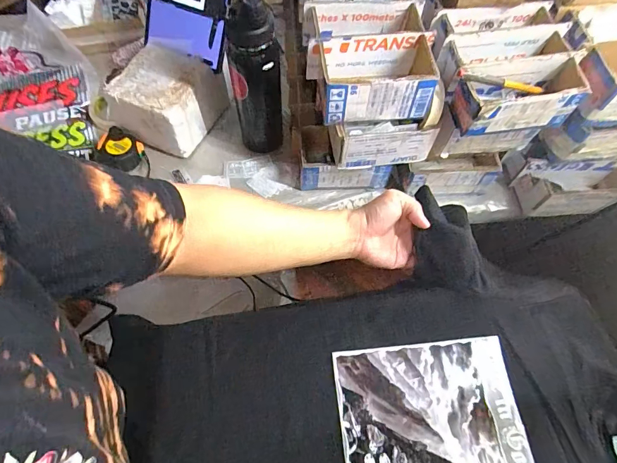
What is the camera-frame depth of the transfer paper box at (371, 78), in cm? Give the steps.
Opposite edges: (317, 80), (439, 80)
Real size parallel to the image plane: about 17.7 cm
Apparent size = 439 - 317 = 122 px
Focal length: about 390 px
Distance = focal length * real size / apparent size = 390 * 17.7 / 122 = 56.6 cm
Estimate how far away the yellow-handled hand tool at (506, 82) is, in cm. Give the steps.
Opposite edges: (459, 74), (543, 92)
Real size parallel to the image plane: about 12.1 cm
Apparent size = sqrt((543 - 459)^2 + (92 - 74)^2) = 86 px
Distance = focal length * real size / apparent size = 390 * 12.1 / 86 = 54.9 cm
